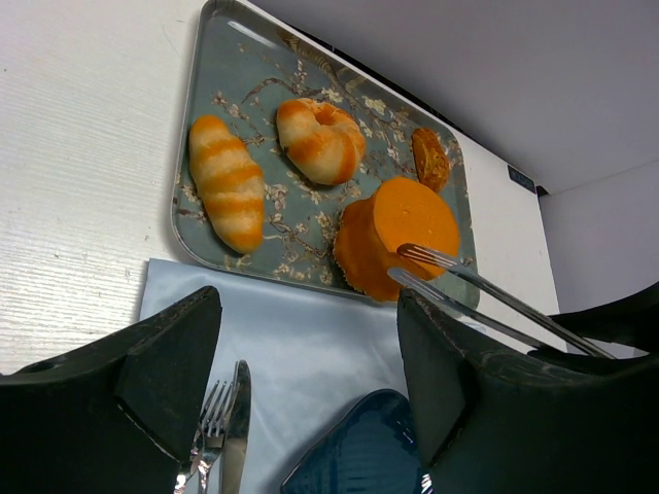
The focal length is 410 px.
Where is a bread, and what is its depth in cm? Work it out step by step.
Position in the image: (321, 138)
Endpoints: (277, 122), (360, 160)
Apparent span = sqrt((360 - 277)^2 + (160 - 122)^2) = 91 px
True span ≈ 9.8 cm
Depth = focal length * true span / apparent span = 410 * 9.8 / 91 = 44.2 cm
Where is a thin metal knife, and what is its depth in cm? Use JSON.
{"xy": [234, 452], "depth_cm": 32.6}
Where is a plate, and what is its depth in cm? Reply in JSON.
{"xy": [367, 455], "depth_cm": 39.3}
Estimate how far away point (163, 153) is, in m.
0.36
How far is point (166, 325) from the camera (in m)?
0.10
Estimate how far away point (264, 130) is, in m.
0.43
